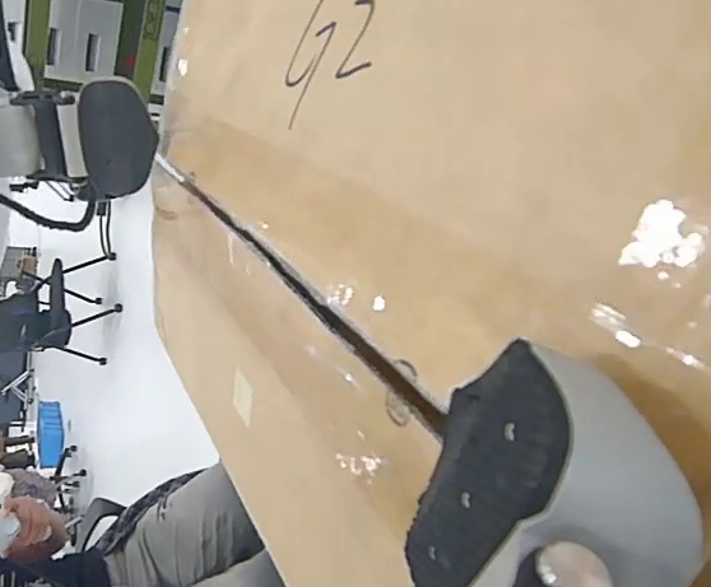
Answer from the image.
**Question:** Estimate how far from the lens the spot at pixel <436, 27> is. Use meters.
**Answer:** 0.152 meters

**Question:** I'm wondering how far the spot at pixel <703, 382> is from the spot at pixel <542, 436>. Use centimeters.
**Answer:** 2.3 centimeters

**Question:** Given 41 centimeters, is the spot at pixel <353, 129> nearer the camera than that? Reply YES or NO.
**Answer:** YES

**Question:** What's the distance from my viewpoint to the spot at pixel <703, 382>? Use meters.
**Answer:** 0.094 meters

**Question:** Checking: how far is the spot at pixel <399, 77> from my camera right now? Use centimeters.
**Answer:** 16.3 centimeters

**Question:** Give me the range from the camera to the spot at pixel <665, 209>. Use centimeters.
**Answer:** 10.0 centimeters

